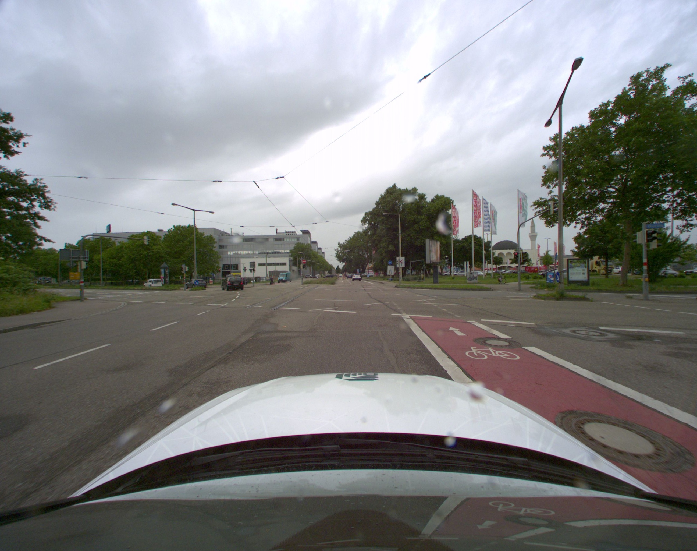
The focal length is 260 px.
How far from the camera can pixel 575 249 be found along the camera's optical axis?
33.4 metres

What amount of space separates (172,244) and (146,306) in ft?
198

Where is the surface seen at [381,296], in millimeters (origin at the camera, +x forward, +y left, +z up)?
(17540, -1911, -1488)

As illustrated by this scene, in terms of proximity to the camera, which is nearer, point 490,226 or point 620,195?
point 620,195

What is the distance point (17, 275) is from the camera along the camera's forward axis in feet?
47.6

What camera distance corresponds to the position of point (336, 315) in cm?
952

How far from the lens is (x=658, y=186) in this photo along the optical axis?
15.5m

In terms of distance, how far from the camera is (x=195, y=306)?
14311 mm

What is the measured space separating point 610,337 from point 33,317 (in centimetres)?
2057

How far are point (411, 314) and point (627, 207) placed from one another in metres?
19.7

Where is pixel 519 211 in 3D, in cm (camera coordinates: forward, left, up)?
(3431, -2184, 809)

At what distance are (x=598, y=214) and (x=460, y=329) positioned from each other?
2343 cm

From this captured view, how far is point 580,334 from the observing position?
6.24 m

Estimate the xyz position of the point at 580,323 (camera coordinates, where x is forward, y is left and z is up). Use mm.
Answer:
(7435, -6468, -1398)

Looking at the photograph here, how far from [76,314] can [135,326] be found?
23.9 ft

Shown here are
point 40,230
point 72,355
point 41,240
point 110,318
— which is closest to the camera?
point 72,355

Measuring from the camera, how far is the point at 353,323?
8042 millimetres

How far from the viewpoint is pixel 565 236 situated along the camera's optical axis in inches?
526

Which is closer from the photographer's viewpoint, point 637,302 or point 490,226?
point 637,302

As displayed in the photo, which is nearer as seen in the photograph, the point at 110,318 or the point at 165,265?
the point at 110,318

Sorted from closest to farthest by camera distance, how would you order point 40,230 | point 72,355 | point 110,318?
point 72,355 < point 110,318 < point 40,230

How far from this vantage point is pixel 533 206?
22.5 m

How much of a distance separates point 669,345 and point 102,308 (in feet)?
75.6
